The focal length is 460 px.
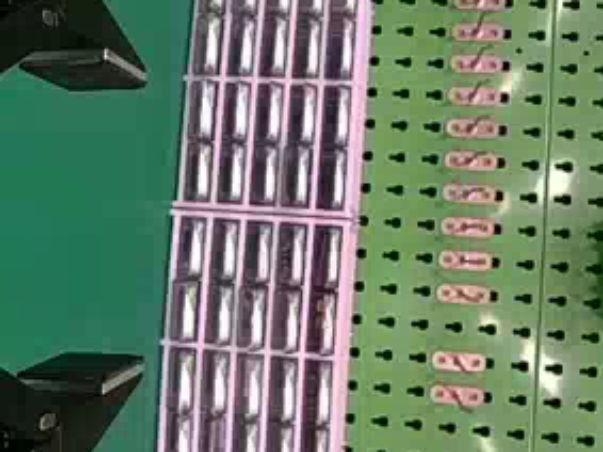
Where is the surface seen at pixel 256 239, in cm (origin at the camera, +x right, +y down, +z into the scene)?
(-5.3, 1.7, 57.0)

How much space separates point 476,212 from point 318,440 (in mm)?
384

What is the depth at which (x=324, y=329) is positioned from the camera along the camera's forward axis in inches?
21.52

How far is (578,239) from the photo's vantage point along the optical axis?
0.64m

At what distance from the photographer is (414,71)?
692mm

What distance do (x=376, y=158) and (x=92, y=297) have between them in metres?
0.42

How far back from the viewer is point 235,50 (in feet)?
1.92

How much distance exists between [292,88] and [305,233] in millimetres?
181

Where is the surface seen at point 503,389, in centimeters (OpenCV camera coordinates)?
(29.8, 24.1, 64.8)

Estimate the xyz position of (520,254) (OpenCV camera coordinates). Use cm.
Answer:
(32.5, 4.3, 65.1)

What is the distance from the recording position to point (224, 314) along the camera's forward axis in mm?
570

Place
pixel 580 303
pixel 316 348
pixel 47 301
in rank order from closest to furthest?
pixel 47 301, pixel 316 348, pixel 580 303

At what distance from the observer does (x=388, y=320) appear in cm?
71.4

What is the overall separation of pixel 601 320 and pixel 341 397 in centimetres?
39.3

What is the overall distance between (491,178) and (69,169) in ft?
1.78

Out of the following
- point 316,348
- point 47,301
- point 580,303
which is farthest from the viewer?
point 580,303

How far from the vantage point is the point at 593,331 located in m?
0.63

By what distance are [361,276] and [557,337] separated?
0.31m

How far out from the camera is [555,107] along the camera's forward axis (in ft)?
2.13

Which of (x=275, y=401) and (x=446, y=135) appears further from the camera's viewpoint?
(x=446, y=135)

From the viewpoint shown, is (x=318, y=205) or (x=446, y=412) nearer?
(x=318, y=205)

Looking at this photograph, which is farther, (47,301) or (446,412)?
(446,412)

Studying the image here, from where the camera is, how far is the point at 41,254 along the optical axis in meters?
0.42
